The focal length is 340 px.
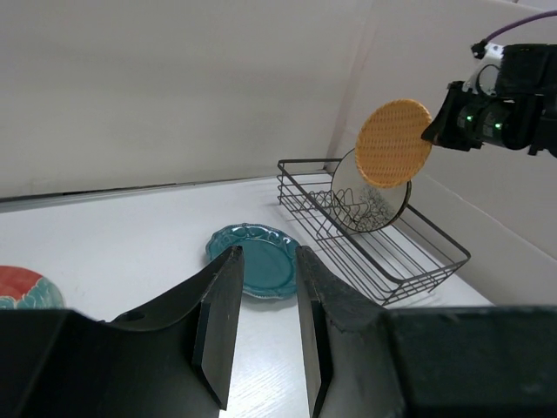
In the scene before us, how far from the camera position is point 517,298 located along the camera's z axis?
75.5 centimetres

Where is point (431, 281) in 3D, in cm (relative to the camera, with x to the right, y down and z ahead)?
(32.0, 14.4, 72.2)

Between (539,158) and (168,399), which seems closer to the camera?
(168,399)

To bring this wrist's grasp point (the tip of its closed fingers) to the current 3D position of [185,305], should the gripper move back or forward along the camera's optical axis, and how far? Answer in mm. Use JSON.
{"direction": "back", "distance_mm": 68}

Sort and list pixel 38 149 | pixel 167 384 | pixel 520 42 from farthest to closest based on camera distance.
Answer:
pixel 520 42, pixel 38 149, pixel 167 384

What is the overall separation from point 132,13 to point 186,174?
36.0 centimetres

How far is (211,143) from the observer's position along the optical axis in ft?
2.701

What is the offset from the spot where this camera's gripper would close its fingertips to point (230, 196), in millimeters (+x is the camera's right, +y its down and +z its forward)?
(-117, -59, 675)

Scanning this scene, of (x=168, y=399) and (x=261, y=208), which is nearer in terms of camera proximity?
(x=168, y=399)

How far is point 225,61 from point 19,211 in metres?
0.489

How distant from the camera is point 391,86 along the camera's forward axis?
0.900m

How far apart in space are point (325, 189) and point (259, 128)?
0.261 metres

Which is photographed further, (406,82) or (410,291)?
(406,82)

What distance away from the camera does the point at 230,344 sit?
0.121 m

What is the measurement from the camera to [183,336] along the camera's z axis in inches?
2.56

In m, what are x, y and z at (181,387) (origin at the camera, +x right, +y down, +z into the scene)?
(-0.019, 0.034, 0.066)

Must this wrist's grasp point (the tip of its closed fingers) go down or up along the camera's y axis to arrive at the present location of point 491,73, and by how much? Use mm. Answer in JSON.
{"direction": "up", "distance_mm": 211}

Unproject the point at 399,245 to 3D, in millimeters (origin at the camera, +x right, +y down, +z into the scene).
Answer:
(297, 78, 854)

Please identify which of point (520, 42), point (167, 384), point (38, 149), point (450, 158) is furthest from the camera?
point (450, 158)

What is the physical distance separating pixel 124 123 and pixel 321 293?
69.4cm

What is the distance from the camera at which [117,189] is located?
2.442ft

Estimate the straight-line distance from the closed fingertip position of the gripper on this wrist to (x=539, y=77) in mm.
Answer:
423

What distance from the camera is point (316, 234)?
2.589 feet

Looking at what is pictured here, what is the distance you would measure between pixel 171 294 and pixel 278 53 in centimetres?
80.0

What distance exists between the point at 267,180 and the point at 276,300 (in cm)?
41.9

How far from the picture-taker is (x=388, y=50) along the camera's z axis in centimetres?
88.1

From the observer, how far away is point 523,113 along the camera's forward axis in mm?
404
